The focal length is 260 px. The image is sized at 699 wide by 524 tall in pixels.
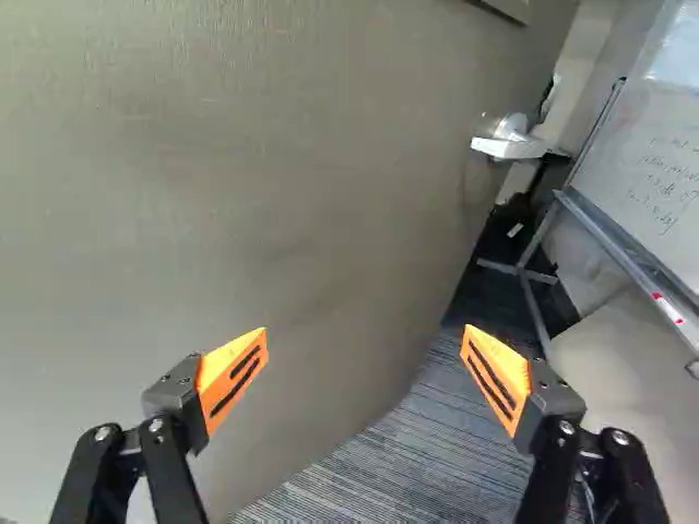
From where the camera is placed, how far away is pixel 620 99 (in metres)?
1.094

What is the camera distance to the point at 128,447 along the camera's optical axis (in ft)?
0.322

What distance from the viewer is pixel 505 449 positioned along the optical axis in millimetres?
947

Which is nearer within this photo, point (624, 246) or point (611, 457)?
point (611, 457)

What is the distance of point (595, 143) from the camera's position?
4.070 ft

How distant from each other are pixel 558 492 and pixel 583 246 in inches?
69.32

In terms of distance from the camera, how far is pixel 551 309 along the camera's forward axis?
1534mm

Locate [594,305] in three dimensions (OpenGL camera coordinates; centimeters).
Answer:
(114.3, -15.4, -124.1)

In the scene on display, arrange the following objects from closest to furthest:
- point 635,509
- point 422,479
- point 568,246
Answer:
point 635,509 → point 422,479 → point 568,246

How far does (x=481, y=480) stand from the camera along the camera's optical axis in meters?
0.863

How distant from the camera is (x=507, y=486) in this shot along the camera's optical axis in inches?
33.67

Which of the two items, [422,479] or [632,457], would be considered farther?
[422,479]

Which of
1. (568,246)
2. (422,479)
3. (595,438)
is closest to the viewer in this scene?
(595,438)

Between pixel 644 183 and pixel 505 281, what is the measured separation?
102.9cm

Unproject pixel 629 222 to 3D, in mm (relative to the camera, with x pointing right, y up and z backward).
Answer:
(1003, 190, -937)

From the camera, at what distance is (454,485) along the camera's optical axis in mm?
847

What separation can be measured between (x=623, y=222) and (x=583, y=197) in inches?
13.64

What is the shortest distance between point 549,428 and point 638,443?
0.031 meters

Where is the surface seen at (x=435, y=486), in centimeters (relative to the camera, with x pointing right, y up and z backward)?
(24.9, -69.8, -83.9)

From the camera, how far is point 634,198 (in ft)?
3.061

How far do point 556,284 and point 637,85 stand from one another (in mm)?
1041

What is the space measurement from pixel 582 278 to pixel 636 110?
2.562ft

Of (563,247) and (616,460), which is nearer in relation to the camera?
(616,460)
